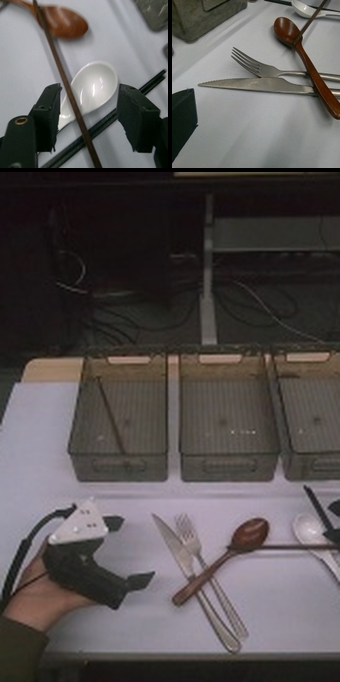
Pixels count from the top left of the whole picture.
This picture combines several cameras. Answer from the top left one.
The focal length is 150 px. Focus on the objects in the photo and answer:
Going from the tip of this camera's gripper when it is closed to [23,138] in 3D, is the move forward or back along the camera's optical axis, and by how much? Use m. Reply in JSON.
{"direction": "back", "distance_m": 0.056}

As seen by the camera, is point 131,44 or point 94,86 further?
point 131,44

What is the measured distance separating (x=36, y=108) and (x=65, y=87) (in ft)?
0.30

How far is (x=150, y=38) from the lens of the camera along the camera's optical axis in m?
0.19

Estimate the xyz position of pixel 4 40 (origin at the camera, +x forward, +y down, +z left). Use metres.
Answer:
(0.180, -0.054, 0.097)

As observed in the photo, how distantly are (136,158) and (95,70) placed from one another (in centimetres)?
9.7

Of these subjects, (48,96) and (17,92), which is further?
(17,92)

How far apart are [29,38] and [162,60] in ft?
0.53

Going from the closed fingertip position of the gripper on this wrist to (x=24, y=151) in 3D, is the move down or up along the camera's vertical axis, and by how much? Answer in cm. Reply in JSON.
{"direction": "down", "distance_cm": 1.6}

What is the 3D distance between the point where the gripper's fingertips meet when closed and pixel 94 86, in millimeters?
45

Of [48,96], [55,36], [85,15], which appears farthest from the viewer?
[85,15]

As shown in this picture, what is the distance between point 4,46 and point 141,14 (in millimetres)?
177

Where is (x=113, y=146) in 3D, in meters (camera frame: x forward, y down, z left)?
(0.155, 0.063, -0.030)

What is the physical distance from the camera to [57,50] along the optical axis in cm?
18.0

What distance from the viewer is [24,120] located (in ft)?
0.22

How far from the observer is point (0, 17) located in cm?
18.8

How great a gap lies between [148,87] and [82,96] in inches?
2.97

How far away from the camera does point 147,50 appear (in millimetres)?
187

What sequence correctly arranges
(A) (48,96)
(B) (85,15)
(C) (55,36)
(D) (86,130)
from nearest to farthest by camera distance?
(A) (48,96)
(D) (86,130)
(C) (55,36)
(B) (85,15)

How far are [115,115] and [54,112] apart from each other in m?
0.10

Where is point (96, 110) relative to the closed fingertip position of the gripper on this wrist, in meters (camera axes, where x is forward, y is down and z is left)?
(0.051, 0.022, -0.012)

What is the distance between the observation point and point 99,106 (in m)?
0.15

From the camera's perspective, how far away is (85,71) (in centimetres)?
16.0

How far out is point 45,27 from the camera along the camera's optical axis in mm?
172

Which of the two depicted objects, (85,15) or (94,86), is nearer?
(94,86)

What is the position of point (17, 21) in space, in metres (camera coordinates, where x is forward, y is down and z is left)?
(0.188, -0.080, 0.085)

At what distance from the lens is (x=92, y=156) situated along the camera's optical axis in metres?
0.15
